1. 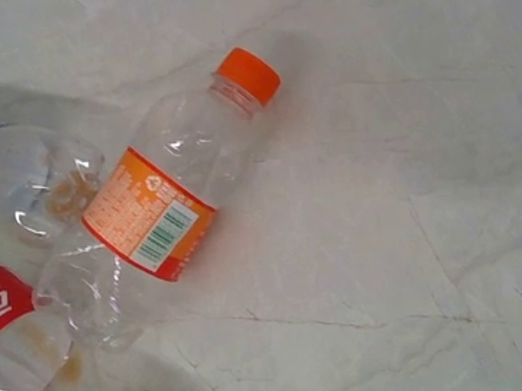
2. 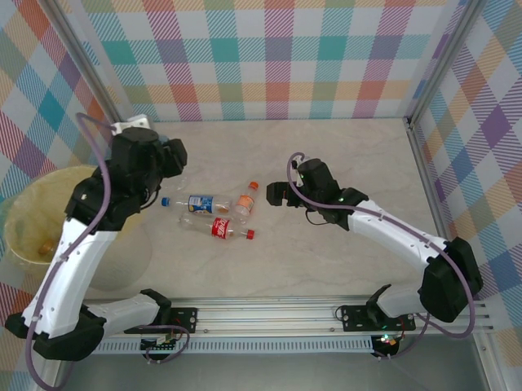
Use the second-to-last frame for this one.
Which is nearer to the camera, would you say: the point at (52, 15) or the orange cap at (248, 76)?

The orange cap at (248, 76)

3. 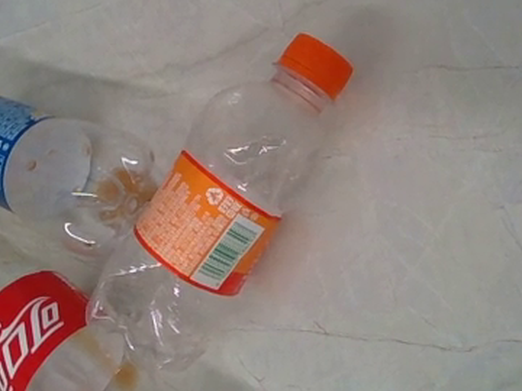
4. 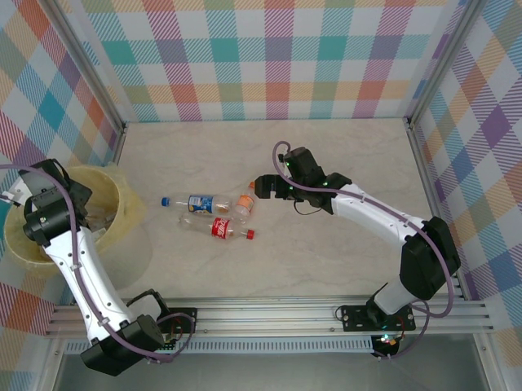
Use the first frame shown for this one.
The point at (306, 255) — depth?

Approximately 278 millimeters

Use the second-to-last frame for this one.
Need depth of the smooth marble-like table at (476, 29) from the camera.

Approximately 250 millimeters

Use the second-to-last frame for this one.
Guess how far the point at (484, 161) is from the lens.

Approximately 241 millimeters

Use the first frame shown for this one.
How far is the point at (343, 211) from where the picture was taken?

Approximately 277 millimeters

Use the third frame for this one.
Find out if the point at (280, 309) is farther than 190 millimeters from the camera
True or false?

True

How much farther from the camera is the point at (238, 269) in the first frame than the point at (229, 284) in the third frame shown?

47 millimeters

